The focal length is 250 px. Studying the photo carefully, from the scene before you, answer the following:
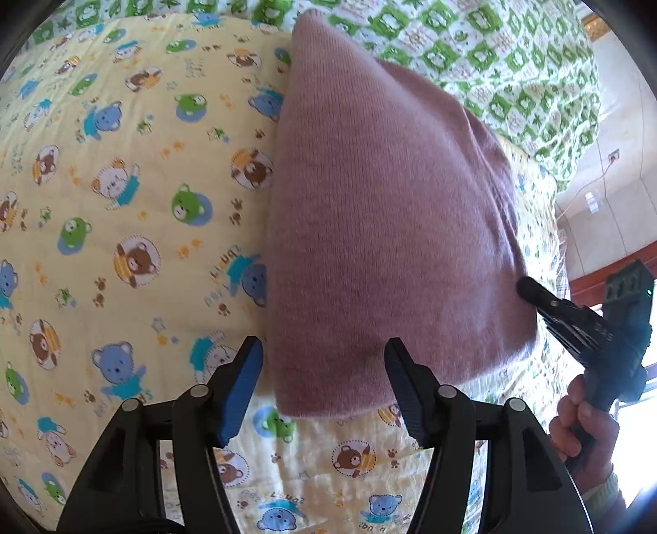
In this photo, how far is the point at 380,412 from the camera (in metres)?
0.15

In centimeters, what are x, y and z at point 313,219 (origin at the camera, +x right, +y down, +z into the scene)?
(-0.5, -2.9, 13.1)

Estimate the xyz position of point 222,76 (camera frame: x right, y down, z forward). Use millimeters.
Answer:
(-87, -172, 156)

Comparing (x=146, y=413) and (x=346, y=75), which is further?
(x=346, y=75)

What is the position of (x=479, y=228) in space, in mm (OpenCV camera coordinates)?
(127, -39, 176)

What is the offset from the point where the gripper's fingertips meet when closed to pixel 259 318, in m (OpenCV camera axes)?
(-0.037, -0.010, 0.015)

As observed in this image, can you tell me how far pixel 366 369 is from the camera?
0.13 meters

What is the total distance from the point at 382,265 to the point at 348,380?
66mm

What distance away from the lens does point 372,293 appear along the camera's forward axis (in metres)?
0.14

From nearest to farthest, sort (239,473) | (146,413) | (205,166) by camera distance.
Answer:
(146,413), (239,473), (205,166)

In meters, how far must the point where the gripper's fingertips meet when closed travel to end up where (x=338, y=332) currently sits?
0.01

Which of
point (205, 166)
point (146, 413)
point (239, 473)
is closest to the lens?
point (146, 413)

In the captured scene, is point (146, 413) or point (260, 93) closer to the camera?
point (146, 413)

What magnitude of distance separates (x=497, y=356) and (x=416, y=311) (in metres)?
0.10

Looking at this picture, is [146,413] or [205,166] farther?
[205,166]

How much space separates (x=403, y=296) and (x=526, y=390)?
333mm

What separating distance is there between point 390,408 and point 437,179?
0.17 meters

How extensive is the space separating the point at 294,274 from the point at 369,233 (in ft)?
0.15

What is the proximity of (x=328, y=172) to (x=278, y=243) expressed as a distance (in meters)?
0.05

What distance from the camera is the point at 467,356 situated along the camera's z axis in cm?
15.7

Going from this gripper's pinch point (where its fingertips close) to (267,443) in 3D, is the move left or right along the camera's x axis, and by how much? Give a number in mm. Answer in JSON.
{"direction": "left", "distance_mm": 33}

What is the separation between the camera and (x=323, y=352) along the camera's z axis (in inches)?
4.99

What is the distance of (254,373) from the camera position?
0.329ft

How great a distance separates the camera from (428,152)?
0.16 metres

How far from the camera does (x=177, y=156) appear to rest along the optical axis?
13.9cm

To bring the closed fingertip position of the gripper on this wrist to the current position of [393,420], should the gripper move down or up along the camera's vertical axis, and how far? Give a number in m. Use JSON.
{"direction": "down", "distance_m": 0.069}

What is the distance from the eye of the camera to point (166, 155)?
0.442 feet
